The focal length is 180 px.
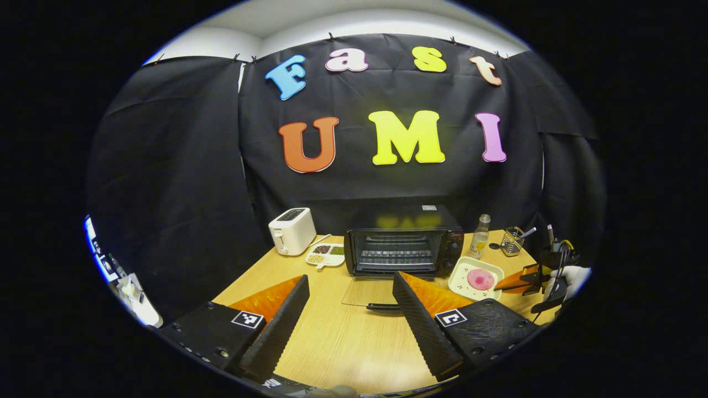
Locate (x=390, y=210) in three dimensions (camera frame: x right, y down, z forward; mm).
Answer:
(126, 29, 567)

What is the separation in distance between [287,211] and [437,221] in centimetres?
58.8

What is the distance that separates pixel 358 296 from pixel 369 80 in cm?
97.9

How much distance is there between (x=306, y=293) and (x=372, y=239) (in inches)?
20.88

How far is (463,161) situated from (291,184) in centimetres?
83.2

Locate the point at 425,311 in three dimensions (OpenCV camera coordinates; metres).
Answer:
(0.043, 0.072, 0.078)

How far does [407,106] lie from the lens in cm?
67.0

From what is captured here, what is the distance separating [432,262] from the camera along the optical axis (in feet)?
1.51

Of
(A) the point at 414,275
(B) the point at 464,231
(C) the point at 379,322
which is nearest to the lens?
(C) the point at 379,322

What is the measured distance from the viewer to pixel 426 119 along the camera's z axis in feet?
2.20

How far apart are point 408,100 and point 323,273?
0.89m

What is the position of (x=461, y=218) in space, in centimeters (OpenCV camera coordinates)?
(53.6, 8.7, 74.5)

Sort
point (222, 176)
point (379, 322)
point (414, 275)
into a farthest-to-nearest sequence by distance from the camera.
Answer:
point (222, 176) → point (414, 275) → point (379, 322)

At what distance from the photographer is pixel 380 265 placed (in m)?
0.49

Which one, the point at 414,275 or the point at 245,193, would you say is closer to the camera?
the point at 414,275

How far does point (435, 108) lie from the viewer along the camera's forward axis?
64.7cm

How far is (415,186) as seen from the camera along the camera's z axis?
0.75 metres

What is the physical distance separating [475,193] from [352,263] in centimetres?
67.2

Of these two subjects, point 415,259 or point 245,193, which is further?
point 245,193

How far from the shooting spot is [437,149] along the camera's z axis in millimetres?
698

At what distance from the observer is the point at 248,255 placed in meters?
0.82

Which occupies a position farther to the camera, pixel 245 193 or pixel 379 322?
pixel 245 193

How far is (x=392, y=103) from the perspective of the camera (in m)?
0.68
